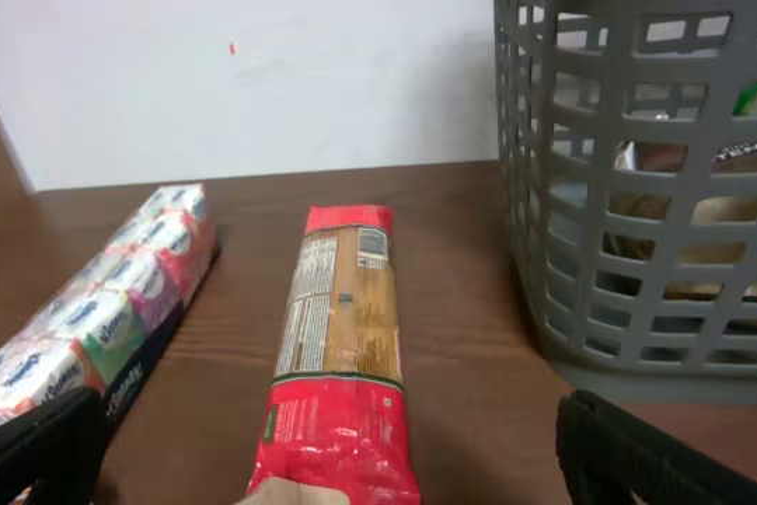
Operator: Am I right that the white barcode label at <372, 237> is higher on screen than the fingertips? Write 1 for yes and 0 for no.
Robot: 1
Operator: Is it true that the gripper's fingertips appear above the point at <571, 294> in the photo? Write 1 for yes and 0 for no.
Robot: 0
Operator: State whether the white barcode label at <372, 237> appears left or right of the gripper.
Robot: right
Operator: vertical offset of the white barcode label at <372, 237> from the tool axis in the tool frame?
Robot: 0.100 m down
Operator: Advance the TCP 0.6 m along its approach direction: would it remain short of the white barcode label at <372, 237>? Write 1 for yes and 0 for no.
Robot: 0
